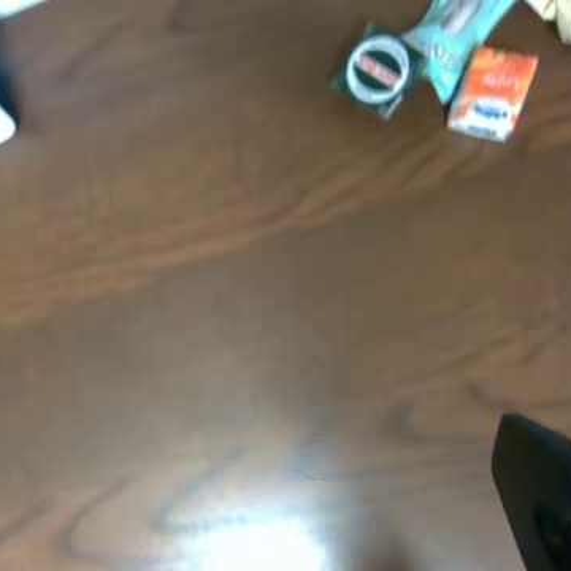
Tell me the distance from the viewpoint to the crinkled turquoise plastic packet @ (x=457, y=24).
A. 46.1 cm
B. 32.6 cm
A
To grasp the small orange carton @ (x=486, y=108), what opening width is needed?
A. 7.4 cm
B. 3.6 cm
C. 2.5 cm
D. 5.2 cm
D
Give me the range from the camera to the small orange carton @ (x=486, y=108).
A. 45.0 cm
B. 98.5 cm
A
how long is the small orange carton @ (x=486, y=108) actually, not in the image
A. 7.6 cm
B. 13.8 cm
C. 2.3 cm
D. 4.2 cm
A
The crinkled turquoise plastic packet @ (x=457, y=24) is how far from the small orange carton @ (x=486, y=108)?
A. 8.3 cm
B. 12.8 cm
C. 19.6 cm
A
